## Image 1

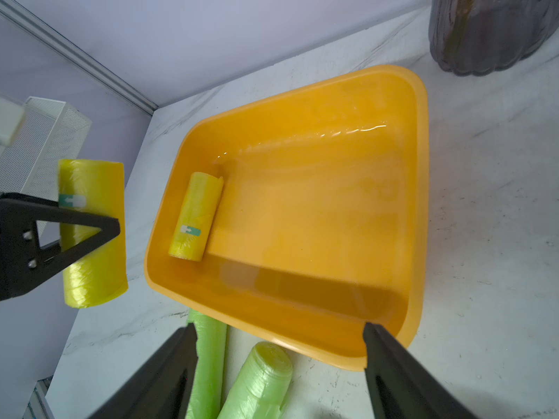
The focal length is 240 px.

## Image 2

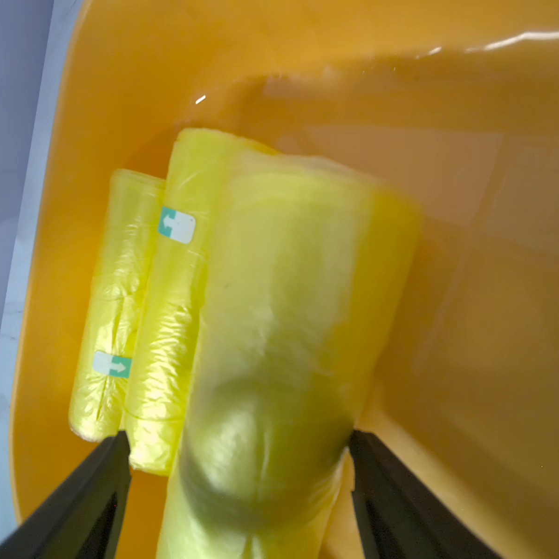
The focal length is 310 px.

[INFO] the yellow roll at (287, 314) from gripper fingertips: 4.5 cm
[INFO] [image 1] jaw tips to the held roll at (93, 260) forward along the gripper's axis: 11.5 cm
